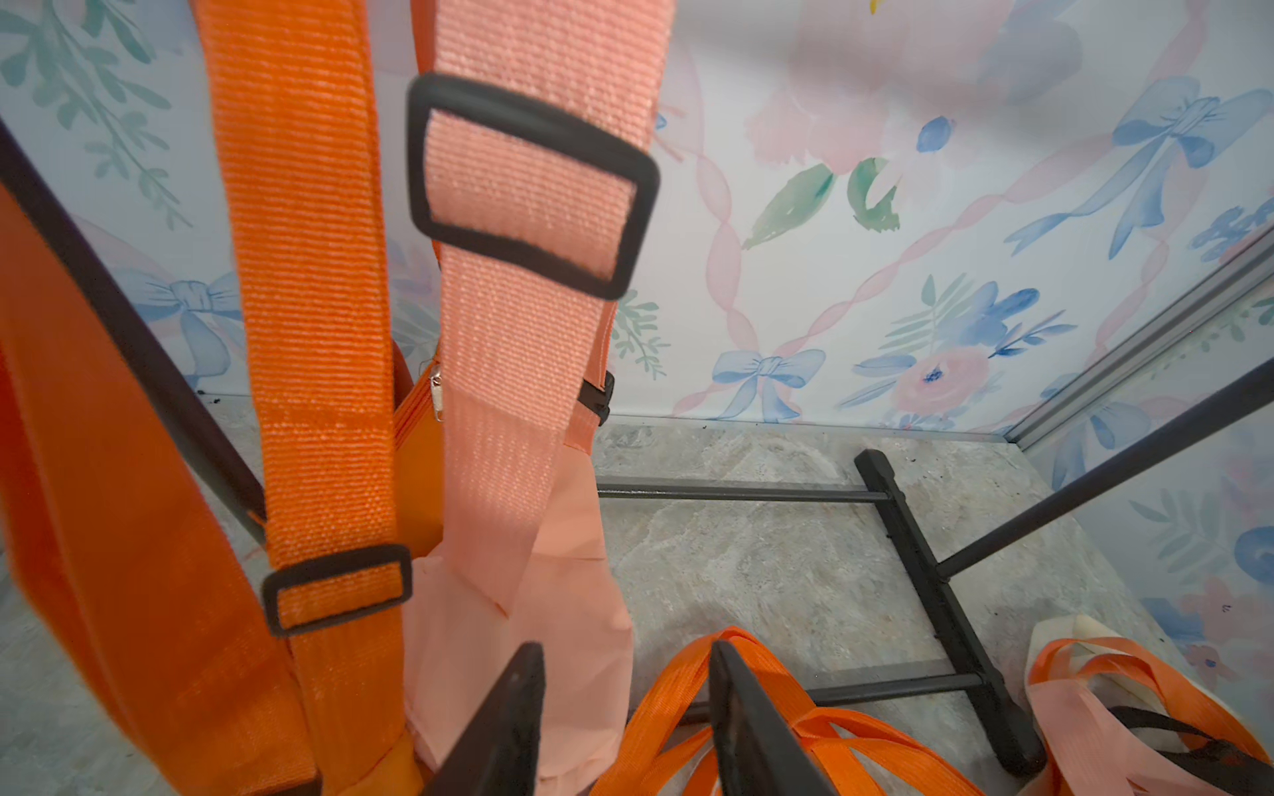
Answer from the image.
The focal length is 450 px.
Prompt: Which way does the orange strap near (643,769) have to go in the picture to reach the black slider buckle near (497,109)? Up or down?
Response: up

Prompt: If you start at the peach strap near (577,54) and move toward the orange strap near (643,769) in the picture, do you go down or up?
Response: down

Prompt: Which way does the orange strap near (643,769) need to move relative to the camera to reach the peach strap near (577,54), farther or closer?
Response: closer

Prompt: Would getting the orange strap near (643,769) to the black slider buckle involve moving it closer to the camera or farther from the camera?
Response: closer

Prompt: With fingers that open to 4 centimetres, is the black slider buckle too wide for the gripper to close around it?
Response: no

